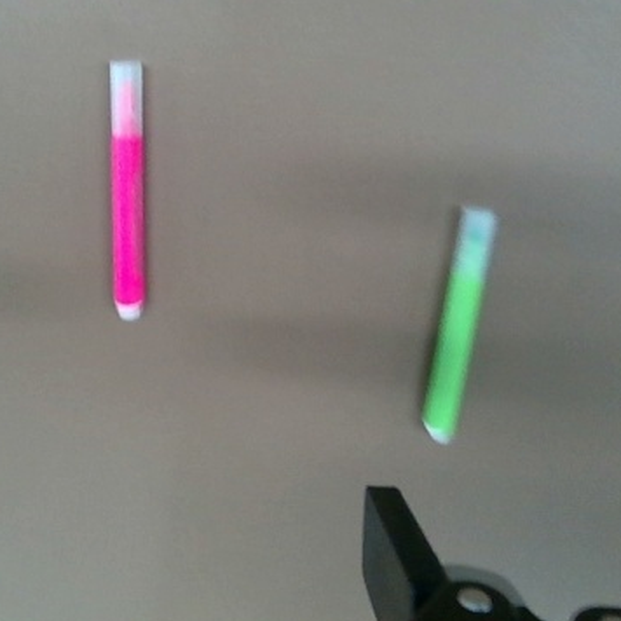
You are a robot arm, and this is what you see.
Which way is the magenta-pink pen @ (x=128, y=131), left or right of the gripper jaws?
left
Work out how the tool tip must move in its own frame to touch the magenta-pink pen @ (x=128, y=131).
1.3 in to the left, 4.0 in up, 7.5 in forward
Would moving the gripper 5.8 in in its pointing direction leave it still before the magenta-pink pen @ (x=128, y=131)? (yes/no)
yes
